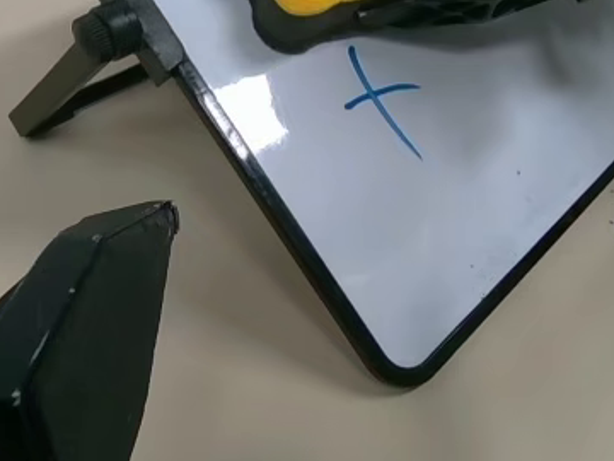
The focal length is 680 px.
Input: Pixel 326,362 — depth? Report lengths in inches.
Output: 8.5 inches
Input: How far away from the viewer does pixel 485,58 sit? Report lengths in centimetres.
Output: 22.9 centimetres
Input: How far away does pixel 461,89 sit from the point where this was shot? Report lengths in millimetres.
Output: 222 millimetres
